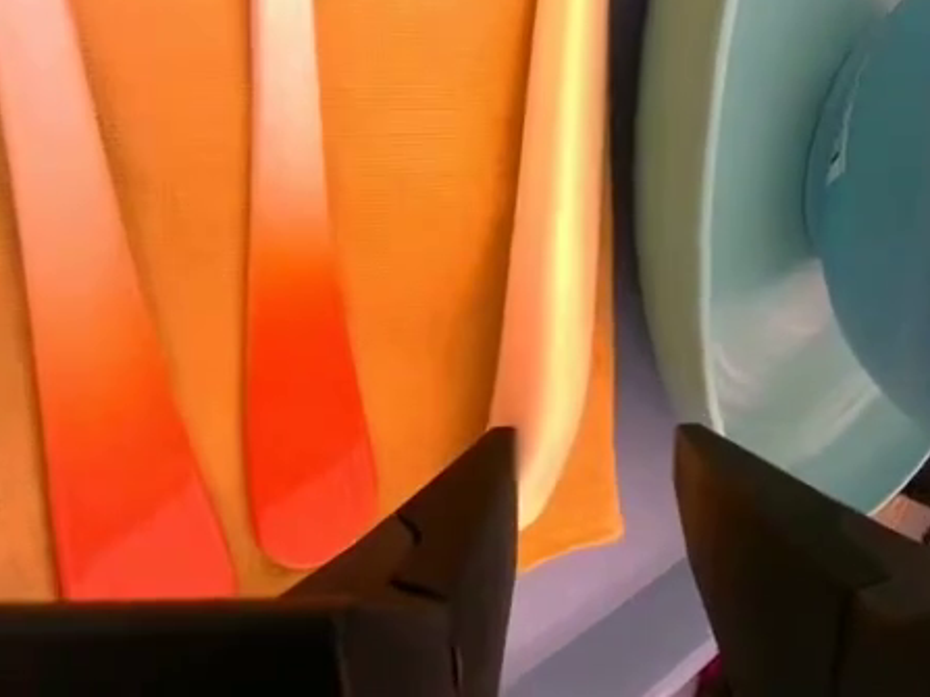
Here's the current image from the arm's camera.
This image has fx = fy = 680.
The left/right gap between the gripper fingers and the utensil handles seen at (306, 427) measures 4.5 cm left.
